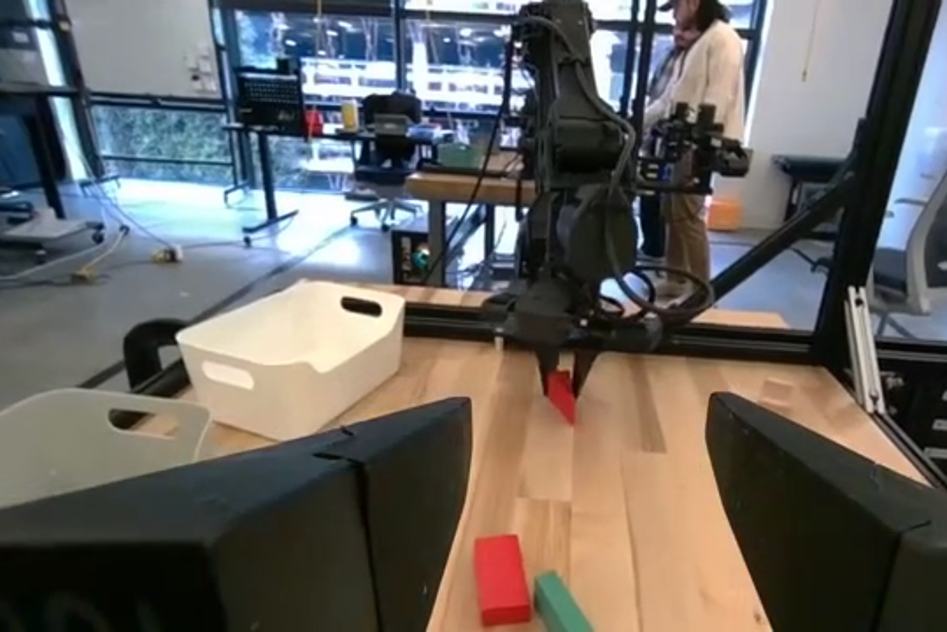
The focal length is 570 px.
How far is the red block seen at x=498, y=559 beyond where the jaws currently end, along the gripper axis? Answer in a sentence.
Only counting the approach direction, the red block seen at x=498, y=559 is forward of the fingertip plane by 205 millimeters.
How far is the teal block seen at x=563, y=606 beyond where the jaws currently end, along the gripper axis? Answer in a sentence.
Only counting the approach direction, the teal block seen at x=563, y=606 is forward of the fingertip plane by 160 millimeters.
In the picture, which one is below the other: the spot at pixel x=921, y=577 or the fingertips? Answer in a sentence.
In the picture, the spot at pixel x=921, y=577 is below the fingertips.
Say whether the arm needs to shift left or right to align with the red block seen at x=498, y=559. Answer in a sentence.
To grasp the red block seen at x=498, y=559, the jaws have to slide left.
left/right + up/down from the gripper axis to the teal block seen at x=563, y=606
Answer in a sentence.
It's 5 millimeters right and 217 millimeters down in the gripper's frame.
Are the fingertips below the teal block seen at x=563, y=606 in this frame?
No.
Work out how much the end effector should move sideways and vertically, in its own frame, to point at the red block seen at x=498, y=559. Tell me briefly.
It's 36 millimeters left and 223 millimeters down.
